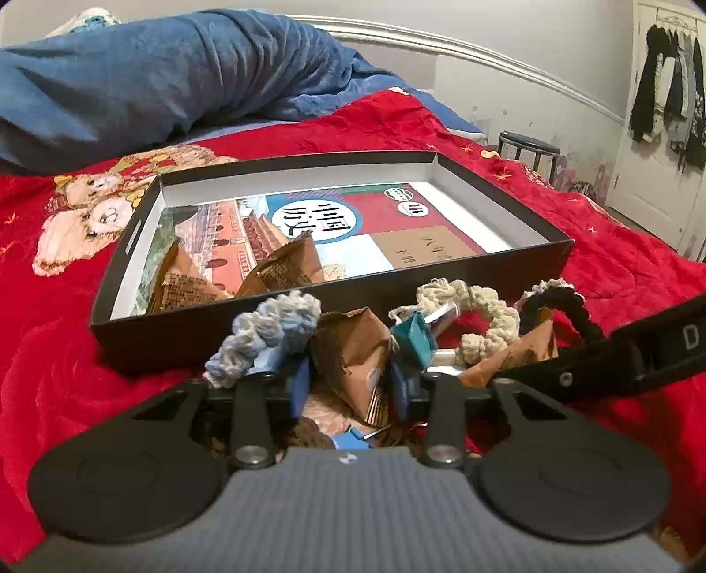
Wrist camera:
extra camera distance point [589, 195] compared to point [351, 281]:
1573 millimetres.
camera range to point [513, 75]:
1276 millimetres.
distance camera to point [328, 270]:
222 millimetres.
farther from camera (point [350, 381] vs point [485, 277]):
Point [485, 277].
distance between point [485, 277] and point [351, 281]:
88 millimetres.
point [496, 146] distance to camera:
1471 millimetres.
